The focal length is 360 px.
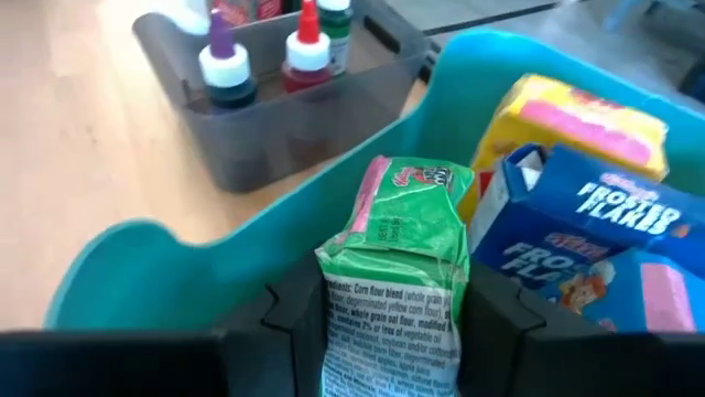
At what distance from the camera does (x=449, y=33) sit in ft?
7.399

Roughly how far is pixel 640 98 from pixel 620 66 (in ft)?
8.484

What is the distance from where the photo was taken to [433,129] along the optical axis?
0.849 feet

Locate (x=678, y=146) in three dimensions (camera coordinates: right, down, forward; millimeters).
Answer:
(181, -28, 196)

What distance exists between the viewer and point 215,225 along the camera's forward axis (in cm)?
25.4

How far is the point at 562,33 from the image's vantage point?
7.814 feet

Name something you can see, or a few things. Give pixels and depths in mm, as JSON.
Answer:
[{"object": "blue cereal box", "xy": [596, 238], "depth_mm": 130}, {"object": "green packet", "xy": [399, 259], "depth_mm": 82}, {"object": "yellow box", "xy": [573, 121], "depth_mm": 156}]

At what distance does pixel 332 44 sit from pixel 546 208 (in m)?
0.242

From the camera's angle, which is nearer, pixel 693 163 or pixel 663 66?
pixel 693 163

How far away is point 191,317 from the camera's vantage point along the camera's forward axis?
14.5cm

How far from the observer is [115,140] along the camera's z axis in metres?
0.294

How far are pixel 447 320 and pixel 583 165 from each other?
9.0 centimetres

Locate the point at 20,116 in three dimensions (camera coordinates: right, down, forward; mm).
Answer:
(-280, -67, 301)

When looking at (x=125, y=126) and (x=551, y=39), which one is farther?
(x=551, y=39)

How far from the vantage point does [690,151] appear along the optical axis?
194 millimetres

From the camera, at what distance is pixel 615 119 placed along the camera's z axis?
0.525ft

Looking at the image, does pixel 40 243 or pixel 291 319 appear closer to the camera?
pixel 291 319

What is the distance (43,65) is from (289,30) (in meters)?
0.242
